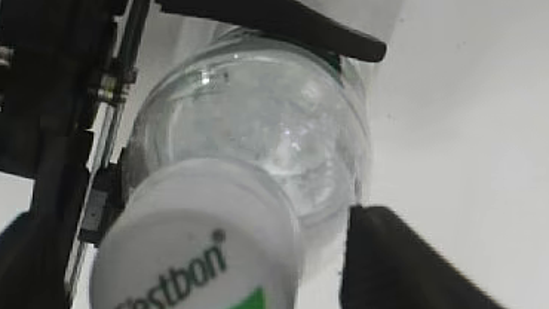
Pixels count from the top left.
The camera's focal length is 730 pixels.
The gripper needs to line up with the cap seen at <196, 277>; what side-to-side move does that take? Answer: left by 1 mm
